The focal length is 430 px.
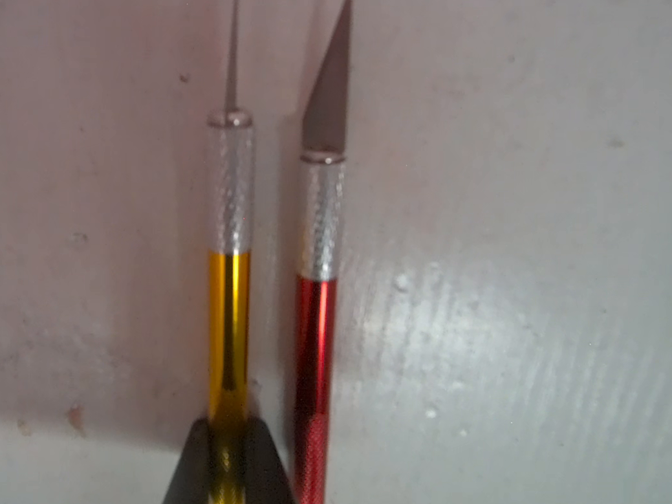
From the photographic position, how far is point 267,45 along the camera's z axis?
67mm

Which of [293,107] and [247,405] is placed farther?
[247,405]

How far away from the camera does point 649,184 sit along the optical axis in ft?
0.296

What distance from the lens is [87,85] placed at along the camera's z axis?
0.062 metres

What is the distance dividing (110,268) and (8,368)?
0.106 feet

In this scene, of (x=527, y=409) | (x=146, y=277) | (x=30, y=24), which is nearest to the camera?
(x=30, y=24)

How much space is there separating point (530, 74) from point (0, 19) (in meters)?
0.086

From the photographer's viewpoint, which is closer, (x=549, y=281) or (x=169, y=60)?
(x=169, y=60)

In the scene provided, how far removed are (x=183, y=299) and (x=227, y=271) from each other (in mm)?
11

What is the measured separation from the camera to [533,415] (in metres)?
0.108

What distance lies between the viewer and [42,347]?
3.12 inches

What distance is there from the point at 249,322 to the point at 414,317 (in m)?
0.032

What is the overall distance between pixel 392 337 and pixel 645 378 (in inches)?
2.05

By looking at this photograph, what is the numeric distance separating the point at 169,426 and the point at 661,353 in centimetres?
10.0

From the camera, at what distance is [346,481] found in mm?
108

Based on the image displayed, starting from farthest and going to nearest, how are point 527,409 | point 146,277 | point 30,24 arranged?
point 527,409
point 146,277
point 30,24

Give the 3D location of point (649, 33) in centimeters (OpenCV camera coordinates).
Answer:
(4.7, -3.2, 7.9)

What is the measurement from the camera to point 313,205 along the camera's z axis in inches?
3.08

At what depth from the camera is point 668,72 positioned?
0.270ft

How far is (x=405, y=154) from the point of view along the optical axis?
0.079m

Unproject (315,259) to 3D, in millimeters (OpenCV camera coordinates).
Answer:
(-5, 1, 82)

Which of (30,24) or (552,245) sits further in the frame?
(552,245)

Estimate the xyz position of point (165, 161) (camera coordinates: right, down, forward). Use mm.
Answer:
(-30, -15, 70)
